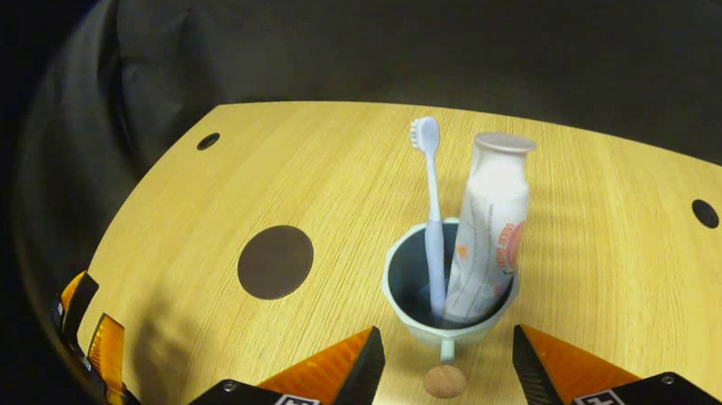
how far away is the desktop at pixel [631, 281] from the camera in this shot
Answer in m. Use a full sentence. From the lens, the desktop at pixel [631, 281] is about 0.155 m away.
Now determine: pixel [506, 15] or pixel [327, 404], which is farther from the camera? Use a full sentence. From the camera's viewpoint, the farther of pixel [506, 15] and pixel [327, 404] is pixel [506, 15].
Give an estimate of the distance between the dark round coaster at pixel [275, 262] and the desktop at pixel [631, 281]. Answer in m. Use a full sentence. As the crow flies, the dark round coaster at pixel [275, 262] to the desktop at pixel [631, 281] is 0.321 m.
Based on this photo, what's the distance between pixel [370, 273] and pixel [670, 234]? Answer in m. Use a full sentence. As the crow flies, pixel [370, 273] to pixel [670, 234] is 0.309 m.
